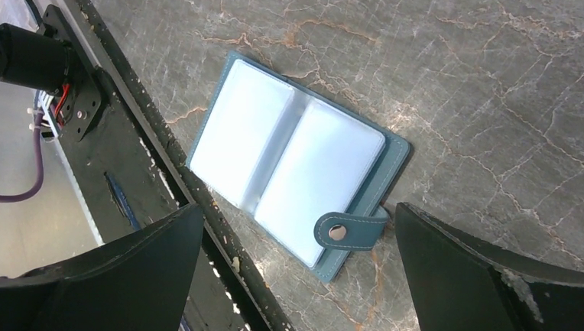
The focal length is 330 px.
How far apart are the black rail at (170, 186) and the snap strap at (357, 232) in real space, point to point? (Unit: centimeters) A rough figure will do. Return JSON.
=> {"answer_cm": 20}
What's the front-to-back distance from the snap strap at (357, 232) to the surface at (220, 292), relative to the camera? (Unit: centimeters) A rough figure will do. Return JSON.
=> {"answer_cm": 9}
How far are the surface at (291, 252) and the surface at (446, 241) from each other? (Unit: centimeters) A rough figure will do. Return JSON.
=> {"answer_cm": 14}
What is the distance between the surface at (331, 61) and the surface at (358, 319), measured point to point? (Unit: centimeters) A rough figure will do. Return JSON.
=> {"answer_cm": 17}
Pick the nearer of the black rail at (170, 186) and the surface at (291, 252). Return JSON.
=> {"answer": "surface at (291, 252)"}
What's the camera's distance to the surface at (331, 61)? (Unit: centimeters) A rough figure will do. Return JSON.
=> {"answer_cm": 22}
